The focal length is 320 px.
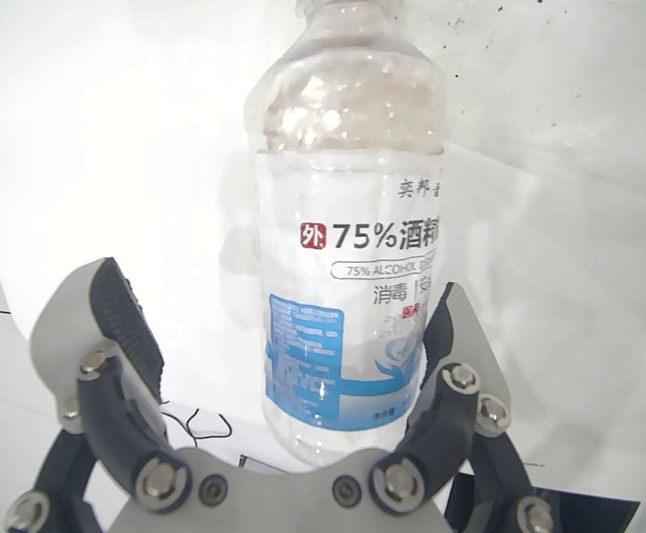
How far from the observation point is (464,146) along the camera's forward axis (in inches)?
5.17

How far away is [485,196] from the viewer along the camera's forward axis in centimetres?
13.7

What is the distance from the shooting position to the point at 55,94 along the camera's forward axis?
14.3cm

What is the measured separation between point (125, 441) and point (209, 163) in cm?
12.2

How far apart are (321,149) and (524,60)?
0.09 metres

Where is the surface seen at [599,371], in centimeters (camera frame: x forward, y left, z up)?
(15.7, -13.3, -5.0)

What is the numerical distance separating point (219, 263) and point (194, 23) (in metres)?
0.11

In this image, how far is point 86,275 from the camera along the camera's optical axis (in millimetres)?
92

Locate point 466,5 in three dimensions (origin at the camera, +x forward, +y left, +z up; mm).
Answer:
(114, -52, 94)

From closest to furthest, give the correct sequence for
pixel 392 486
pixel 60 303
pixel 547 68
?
pixel 392 486, pixel 60 303, pixel 547 68

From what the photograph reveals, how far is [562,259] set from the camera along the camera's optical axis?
0.465ft

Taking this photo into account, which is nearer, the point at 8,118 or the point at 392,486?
the point at 392,486

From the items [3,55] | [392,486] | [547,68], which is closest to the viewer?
[392,486]

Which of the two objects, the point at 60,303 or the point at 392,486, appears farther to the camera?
the point at 60,303

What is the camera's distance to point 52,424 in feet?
4.13

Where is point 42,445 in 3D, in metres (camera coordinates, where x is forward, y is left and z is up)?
(1.328, 1.391, -0.901)

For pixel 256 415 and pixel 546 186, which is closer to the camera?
pixel 546 186

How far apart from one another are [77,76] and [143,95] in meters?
0.04

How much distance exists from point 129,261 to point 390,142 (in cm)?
16.2

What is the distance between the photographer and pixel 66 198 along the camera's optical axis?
0.16 meters

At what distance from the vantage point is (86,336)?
8.1 cm

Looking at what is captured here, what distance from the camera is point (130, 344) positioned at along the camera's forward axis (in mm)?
93

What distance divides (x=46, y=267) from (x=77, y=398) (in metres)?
0.17
